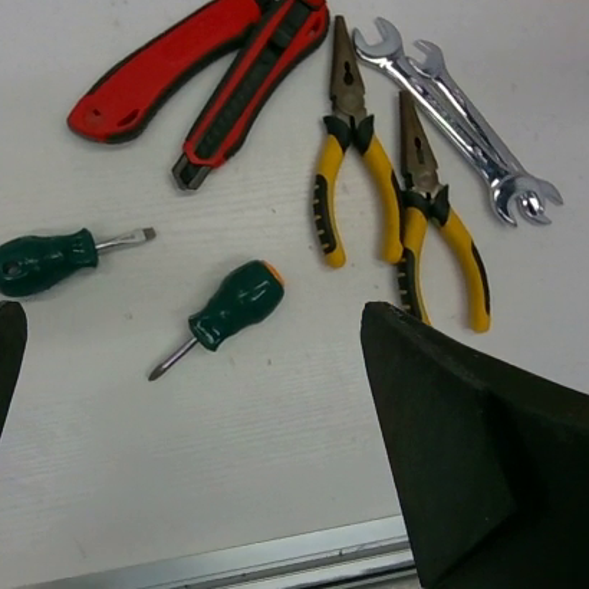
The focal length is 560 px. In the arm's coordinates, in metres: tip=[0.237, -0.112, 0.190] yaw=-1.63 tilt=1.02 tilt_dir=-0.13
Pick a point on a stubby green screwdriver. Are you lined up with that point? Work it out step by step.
Stubby green screwdriver: pixel (249, 293)
Spot straight below the gripper: (168, 321)
Offset right in the image ≈ 0.044 m
Offset up in the image ≈ 0.015 m
Image right, in the arm's axes = (cos(yaw), sin(yaw)) = (cos(-1.63), sin(-1.63)) = (-0.059, -0.998)
Image up, in the arm's axes = (-sin(yaw), cos(yaw)) = (0.998, -0.059)
Move = offset right × image right + offset up × image up = 0.044 × (-0.059, -0.998) + 0.015 × (0.998, -0.059) = (0.012, -0.045) m
New position = tip + move = (0.237, -0.112) + (0.012, -0.045) = (0.249, -0.157) m
Length of the move = √(0.012² + (-0.045)²) = 0.047 m
Lined up (within 0.02 m)? 0.047 ≥ 0.02, so no
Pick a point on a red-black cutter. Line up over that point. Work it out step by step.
Red-black cutter: pixel (275, 35)
Spot straight below the gripper: (168, 321)
Offset right in the image ≈ 0.064 m
Offset up in the image ≈ 0.175 m
Image right, in the arm's axes = (cos(yaw), sin(yaw)) = (cos(-1.63), sin(-1.63)) = (-0.059, -0.998)
Image up, in the arm's axes = (-sin(yaw), cos(yaw)) = (0.998, -0.059)
Move = offset right × image right + offset up × image up = 0.064 × (-0.059, -0.998) + 0.175 × (0.998, -0.059) = (0.171, -0.074) m
New position = tip + move = (0.237, -0.112) + (0.171, -0.074) = (0.408, -0.186) m
Length of the move = √(0.171² + (-0.074)²) = 0.186 m
Already lined up (within 0.02 m)? 0.186 ≥ 0.02, so no
